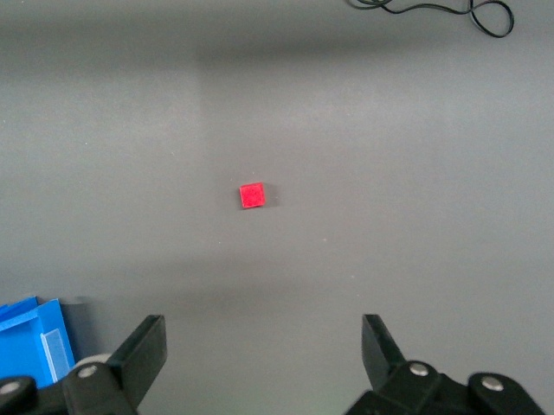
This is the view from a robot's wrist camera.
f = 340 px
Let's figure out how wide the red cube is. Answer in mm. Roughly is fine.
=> 41 millimeters.
